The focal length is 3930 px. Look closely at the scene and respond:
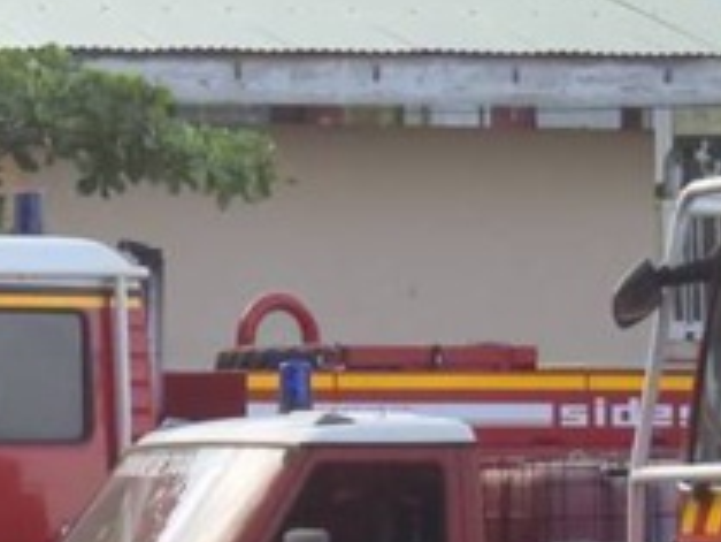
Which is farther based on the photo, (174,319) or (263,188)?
(174,319)

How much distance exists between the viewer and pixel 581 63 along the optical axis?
2249 cm

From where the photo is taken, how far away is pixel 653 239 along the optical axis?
2527 centimetres

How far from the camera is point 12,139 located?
65.7 feet

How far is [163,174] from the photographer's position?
20.1 meters

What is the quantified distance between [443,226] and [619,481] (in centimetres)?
908

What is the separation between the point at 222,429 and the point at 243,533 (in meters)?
0.70

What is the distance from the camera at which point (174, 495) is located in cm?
1463

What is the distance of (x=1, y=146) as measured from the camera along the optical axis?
20.2 metres

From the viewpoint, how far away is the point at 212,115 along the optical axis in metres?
23.6

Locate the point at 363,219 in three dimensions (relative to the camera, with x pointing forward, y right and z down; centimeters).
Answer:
(2453, 2, -32)

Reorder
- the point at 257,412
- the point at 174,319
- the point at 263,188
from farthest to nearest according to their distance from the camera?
the point at 174,319
the point at 263,188
the point at 257,412

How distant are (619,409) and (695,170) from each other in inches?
366

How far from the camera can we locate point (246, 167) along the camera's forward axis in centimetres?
2010

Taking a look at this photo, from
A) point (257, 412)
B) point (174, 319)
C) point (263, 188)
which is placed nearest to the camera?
point (257, 412)

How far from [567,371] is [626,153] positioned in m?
7.64

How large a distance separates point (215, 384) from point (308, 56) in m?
4.93

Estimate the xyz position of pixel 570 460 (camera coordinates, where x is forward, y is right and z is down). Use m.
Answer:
(16.01, 0.85, 0.77)

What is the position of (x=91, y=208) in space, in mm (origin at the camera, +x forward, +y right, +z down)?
(23975, -1644, -380)

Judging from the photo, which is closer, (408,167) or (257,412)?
(257,412)

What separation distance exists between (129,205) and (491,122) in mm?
2443

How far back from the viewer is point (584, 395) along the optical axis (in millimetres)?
17344

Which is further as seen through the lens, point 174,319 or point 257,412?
point 174,319
